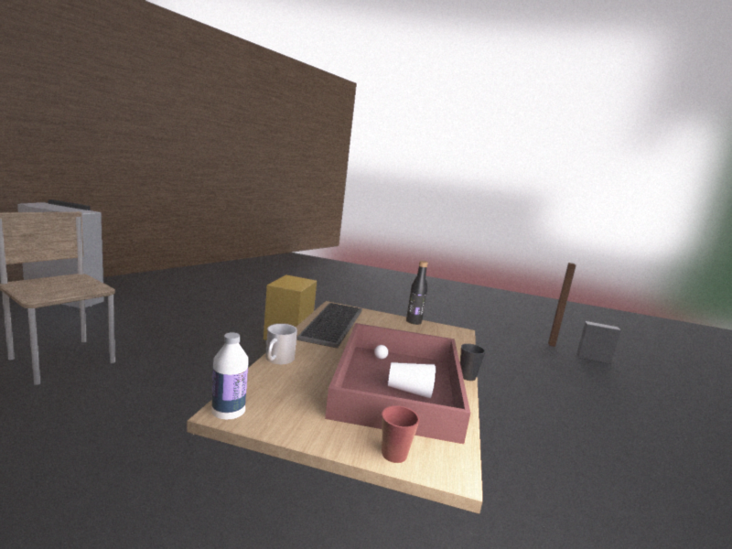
Tell me the distance between the cup seen at (398, 435) and the mug seen at (281, 343).
They're about 45.0 centimeters apart.

Give me the range from the camera to the mug seen at (281, 343).
Estimated at 111.1 centimeters.

Depth estimate for the bottle seen at (230, 379), please.
Its depth is about 84.8 centimeters.

